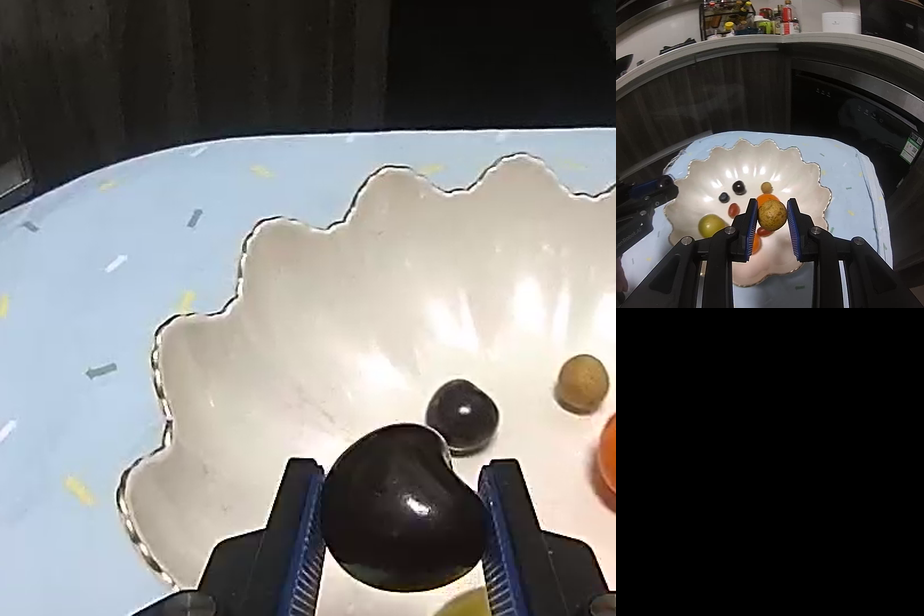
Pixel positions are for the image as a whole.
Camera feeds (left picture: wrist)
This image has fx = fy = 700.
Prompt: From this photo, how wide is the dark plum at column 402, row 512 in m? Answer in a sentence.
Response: The real width of the dark plum at column 402, row 512 is roughly 0.024 m.

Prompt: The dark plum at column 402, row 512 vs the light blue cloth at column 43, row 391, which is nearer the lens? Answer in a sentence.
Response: Of the dark plum at column 402, row 512 and the light blue cloth at column 43, row 391, the shallower in depth is the dark plum.

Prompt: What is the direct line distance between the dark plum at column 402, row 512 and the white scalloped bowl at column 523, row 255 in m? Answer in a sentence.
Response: Going straight from the dark plum at column 402, row 512 to the white scalloped bowl at column 523, row 255 covers 0.219 m.

